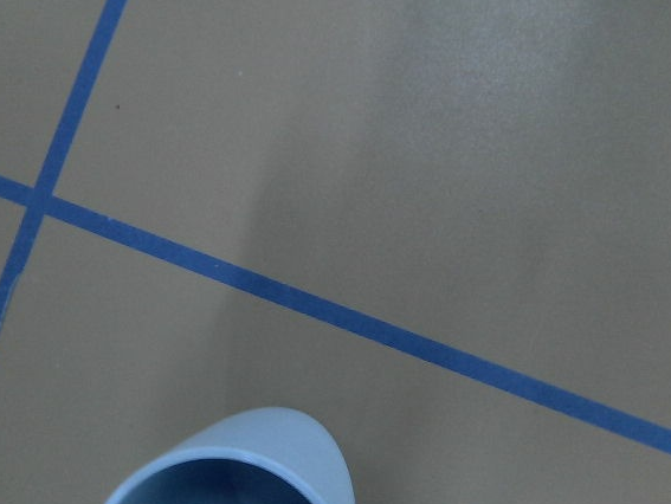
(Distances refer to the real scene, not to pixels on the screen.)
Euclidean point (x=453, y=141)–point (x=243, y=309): 12.4 cm
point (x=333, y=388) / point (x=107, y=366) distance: 10.9 cm
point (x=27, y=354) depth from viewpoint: 26.5 cm
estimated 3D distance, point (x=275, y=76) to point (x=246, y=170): 4.7 cm
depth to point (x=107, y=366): 26.1 cm
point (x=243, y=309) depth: 25.6 cm
